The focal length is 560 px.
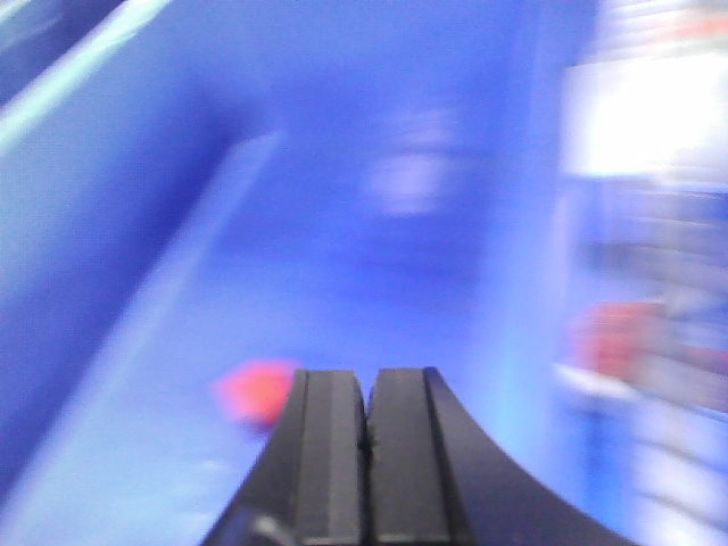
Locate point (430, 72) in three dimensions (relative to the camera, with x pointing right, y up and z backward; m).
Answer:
(0.059, 0.163, -0.510)

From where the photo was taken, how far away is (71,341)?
0.410 metres

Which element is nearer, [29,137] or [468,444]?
[468,444]

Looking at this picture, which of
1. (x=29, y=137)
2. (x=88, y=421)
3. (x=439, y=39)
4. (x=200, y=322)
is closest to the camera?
(x=29, y=137)

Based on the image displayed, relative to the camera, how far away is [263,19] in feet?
1.617

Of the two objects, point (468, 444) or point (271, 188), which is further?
point (271, 188)

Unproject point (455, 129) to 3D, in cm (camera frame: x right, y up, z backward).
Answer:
(8.3, 11.3, -51.5)

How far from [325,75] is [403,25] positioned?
0.087m

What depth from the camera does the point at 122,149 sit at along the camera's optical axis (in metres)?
0.439

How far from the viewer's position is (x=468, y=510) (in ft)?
0.241

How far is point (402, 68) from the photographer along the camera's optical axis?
20.18 inches

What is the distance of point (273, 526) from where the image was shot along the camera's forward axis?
0.246ft

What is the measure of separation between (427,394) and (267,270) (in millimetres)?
374

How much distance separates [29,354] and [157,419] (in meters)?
0.095

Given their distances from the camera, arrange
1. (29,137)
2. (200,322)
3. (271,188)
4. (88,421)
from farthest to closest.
(271,188), (200,322), (88,421), (29,137)

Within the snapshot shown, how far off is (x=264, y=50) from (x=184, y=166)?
0.129 metres

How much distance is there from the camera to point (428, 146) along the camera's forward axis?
51.9 cm

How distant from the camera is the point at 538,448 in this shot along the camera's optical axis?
0.221 meters

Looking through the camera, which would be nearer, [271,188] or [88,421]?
[88,421]

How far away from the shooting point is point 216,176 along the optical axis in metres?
0.561

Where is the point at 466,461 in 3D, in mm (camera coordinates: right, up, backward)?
(15, -32, -86)

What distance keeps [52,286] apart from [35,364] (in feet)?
0.177

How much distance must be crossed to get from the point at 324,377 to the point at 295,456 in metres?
0.023
